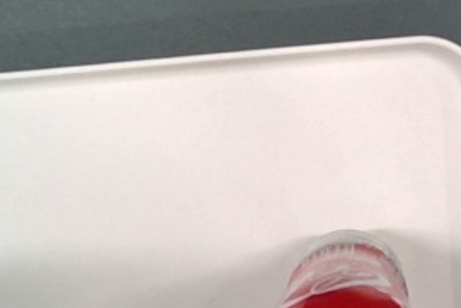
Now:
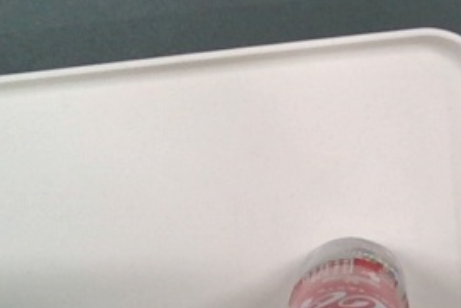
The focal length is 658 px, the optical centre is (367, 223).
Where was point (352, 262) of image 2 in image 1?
[353, 247]
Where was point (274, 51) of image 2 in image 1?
[284, 54]
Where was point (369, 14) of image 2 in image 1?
[372, 21]
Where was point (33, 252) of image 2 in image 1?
[55, 234]
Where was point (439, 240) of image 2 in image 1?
[432, 232]
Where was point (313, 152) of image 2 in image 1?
[317, 147]
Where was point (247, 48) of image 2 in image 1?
[259, 50]
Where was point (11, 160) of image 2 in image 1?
[37, 148]
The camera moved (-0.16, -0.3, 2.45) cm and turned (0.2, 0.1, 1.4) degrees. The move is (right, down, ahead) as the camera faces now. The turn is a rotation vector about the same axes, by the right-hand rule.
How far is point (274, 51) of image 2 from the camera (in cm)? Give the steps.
Same point in image 1: (284, 54)
Lens distortion: small
Without the rotation = (284, 54) rotated by (-0.2, -0.1, -1.4) degrees = (279, 58)
Shift in y = 58 - 51 = 7 px, too small to triangulate
Estimated depth ≈ 29.0 cm
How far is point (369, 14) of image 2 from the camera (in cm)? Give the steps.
Same point in image 1: (372, 21)
Lens distortion: small
Without the rotation = (372, 21) rotated by (-0.2, -0.1, -1.4) degrees = (366, 23)
Shift in y = 23 - 14 = 9 px, too small to triangulate
Estimated depth ≈ 29.0 cm
